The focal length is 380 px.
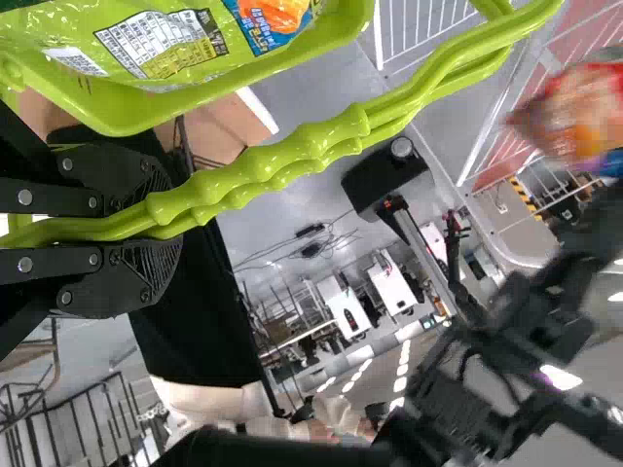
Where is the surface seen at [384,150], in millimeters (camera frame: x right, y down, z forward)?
(491, -534, 2567)

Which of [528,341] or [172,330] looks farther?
[172,330]

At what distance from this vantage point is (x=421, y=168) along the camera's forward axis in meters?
2.451

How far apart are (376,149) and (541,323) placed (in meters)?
2.383

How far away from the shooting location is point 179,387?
3.668 feet

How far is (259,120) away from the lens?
5.120ft

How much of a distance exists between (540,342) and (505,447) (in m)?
0.099

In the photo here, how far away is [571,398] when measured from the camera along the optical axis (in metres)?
0.316

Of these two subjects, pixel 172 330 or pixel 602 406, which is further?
pixel 172 330

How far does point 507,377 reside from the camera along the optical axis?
0.313 meters

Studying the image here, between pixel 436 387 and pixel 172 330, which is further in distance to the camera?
pixel 172 330

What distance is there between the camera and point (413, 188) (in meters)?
2.630

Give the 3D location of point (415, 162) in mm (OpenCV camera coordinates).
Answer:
(674, -432, 2471)

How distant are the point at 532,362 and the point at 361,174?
2.386 m

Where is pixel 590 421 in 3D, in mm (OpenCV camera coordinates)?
(224, 155, 304)

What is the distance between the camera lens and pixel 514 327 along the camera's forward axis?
0.301 metres

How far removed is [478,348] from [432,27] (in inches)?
23.47

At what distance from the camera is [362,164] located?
8.653ft

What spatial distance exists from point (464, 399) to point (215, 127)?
1.375 metres

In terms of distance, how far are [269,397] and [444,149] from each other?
3.213 feet

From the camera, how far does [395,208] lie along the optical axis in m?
2.678
